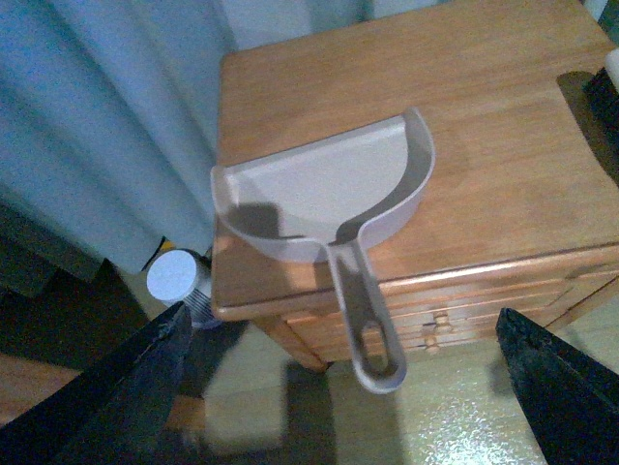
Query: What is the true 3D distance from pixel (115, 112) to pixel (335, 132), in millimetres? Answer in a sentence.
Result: The Euclidean distance from pixel (115, 112) to pixel (335, 132) measures 353 millimetres.
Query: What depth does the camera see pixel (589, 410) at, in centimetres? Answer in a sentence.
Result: Looking through the camera, pixel (589, 410) is about 7.2 centimetres away.
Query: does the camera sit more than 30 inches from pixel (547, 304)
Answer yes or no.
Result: no
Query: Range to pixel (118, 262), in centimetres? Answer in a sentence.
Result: Measured from the camera, pixel (118, 262) is 84.7 centimetres away.
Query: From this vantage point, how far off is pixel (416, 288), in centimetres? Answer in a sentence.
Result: In this image, the depth of pixel (416, 288) is roughly 34.5 centimetres.
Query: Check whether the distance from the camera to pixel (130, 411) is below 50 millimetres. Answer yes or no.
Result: no
